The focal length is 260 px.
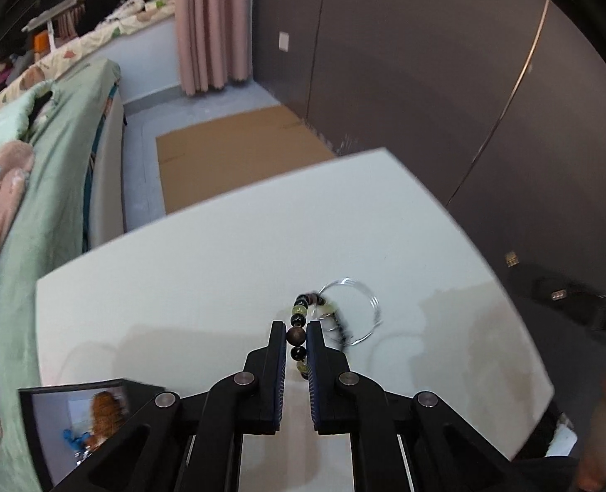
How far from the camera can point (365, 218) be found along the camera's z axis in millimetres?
233

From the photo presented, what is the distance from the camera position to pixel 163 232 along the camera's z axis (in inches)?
8.12

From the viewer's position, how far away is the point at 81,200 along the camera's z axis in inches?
13.95

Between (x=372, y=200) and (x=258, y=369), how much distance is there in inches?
8.09

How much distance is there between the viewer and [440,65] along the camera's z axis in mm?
432

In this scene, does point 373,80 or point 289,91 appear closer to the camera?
point 373,80

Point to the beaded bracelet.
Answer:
(299,320)

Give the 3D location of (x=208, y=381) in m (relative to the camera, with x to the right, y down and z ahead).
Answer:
(-0.063, 0.090, 0.146)

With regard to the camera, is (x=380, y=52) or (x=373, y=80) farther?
(x=373, y=80)

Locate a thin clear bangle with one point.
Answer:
(358,309)

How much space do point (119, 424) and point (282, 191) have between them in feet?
0.743

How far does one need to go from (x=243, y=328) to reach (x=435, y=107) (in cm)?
65.1

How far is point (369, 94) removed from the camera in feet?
2.260

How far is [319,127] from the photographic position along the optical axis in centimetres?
101.7

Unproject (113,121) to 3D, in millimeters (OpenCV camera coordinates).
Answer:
(-748, -517, 728)

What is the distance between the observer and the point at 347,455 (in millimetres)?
126

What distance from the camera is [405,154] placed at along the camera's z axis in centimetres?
67.4

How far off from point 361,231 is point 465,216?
0.503m

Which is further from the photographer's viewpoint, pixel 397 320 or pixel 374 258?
pixel 374 258
